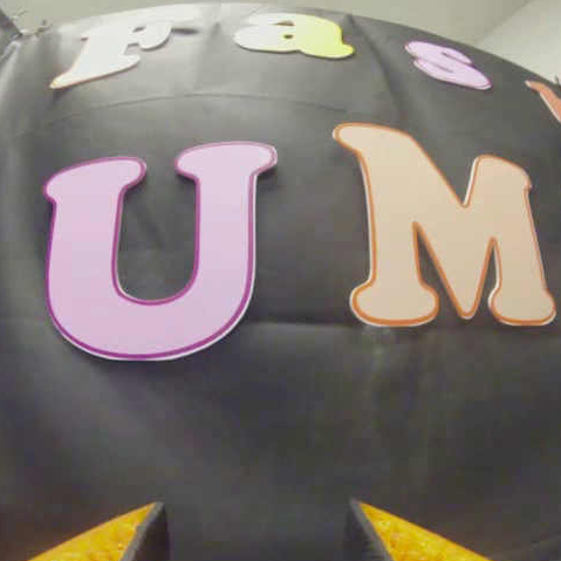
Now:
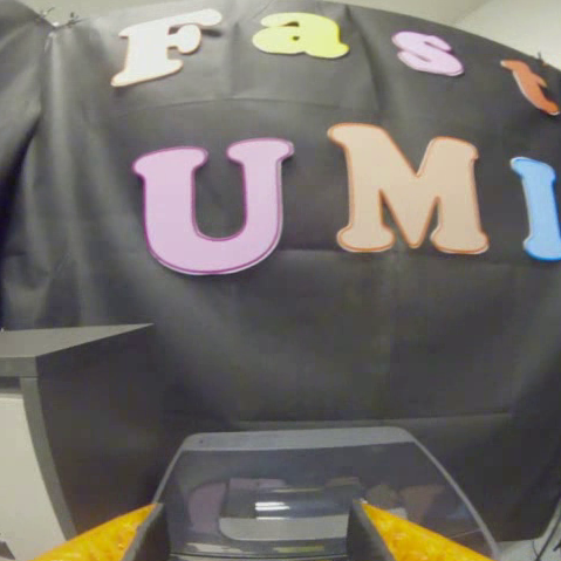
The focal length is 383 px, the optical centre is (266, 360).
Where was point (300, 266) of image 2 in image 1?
[284, 351]
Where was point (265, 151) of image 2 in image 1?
[233, 160]
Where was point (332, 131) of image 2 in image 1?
[338, 133]
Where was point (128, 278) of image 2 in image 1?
[21, 356]
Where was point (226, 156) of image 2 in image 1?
[175, 168]
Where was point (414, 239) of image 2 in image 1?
[466, 305]
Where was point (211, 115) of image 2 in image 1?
[162, 116]
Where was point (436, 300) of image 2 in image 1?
[494, 397]
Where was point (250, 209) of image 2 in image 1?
[204, 250]
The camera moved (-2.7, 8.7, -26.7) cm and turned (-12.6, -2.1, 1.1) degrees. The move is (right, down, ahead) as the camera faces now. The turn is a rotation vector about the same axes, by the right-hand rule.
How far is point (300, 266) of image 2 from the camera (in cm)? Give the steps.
Match in image 1: (284, 351)
Lens distortion: too large to triangulate
Estimated depth: about 64.7 cm
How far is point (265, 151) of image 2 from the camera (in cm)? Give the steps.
Match in image 1: (233, 160)
Lens distortion: too large to triangulate
Estimated depth: about 59.8 cm
